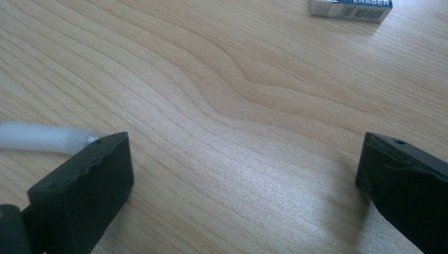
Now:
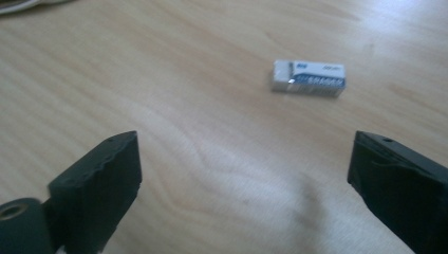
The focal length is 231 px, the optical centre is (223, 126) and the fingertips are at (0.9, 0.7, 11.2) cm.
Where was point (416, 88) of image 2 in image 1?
out of view
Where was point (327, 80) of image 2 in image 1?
[373, 0]
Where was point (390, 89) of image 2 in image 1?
[437, 17]
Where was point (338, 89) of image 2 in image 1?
[384, 11]
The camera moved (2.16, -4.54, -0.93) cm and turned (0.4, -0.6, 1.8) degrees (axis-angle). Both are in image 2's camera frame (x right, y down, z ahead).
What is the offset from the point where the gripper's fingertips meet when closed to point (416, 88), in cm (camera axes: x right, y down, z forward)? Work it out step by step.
Same point in image 1: out of view, so can't triangulate
Estimated depth ≈ 14.8 cm
Right of the camera ≈ 12.6 cm
Down from the camera ≈ -2.5 cm
Offset = (right, down, depth) − fingertips = (12.6, -2.5, 14.8) − (0.9, 0.7, 11.2) = (11.7, -3.2, 3.6) cm
Between the fingers? no
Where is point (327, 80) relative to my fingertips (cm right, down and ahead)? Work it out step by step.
Same point in image 1: (373, 0)
Lens distortion: small
With the camera's turn undone = (373, 0) rotated by (-0.4, 0.6, -1.8) degrees = (372, -3)
Shift in y = -3 − 80 = -83 px
Pixels from centre = -3 − 126 = -129 px
Depth = (focal length × move down − pixels from centre × move ahead) ÷ shift = (231 × (-4.54) − (-129) × (-0.93)) ÷ (-83) = (-1048.74 − 119.97) ÷ (-83) = -1168.71 ÷ (-83) = 14.1 cm
Right of the camera = (x − centre x) × depth ÷ focal length = (327 − 223) × 14.1 ÷ 231 = 6.3 cm
Down from the camera = (y − centre y) × depth ÷ focal length = (80 − 126) × 14.1 ÷ 231 = -2.8 cm
Offset = (right, down, depth) − fingertips = (6.3, -2.8, 14.1) − (0.9, 0.7, 11.2) = (5.4, -3.5, 2.9) cm
Between the fingers? no
